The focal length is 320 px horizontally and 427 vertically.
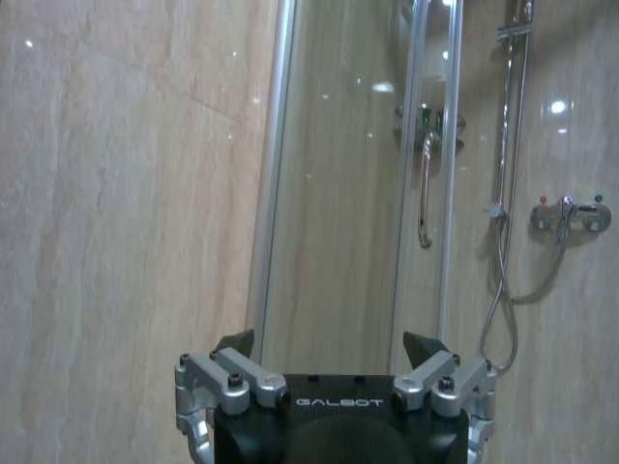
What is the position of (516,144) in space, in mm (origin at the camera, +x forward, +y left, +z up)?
(1158, -755, 257)

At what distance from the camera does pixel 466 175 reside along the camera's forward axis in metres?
1.264

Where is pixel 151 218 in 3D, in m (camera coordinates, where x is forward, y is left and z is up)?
(0.616, 0.315, 0.027)

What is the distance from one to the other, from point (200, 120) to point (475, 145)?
1.063 meters

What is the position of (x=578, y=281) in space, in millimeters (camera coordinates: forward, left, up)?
(1007, -856, -107)

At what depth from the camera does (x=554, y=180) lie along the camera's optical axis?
108.2cm

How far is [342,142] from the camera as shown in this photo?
67.4 centimetres

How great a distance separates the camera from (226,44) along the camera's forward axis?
0.720 m

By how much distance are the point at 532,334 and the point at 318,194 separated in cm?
87.4

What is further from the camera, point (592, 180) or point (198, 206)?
point (592, 180)

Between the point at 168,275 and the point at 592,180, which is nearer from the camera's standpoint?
the point at 168,275

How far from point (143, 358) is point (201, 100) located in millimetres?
415

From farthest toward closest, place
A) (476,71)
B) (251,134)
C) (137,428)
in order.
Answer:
1. (476,71)
2. (251,134)
3. (137,428)

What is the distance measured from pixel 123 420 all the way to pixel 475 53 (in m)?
1.480

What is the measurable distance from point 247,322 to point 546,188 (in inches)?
42.03

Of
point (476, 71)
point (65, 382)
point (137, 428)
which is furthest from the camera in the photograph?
point (476, 71)

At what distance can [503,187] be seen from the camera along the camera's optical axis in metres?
1.172

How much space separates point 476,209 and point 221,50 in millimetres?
1015

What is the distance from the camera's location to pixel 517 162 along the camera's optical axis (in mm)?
1156

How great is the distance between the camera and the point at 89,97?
53.6 cm

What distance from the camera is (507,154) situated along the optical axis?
1175 millimetres

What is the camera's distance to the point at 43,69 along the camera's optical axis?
49.2cm

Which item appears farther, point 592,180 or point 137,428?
point 592,180
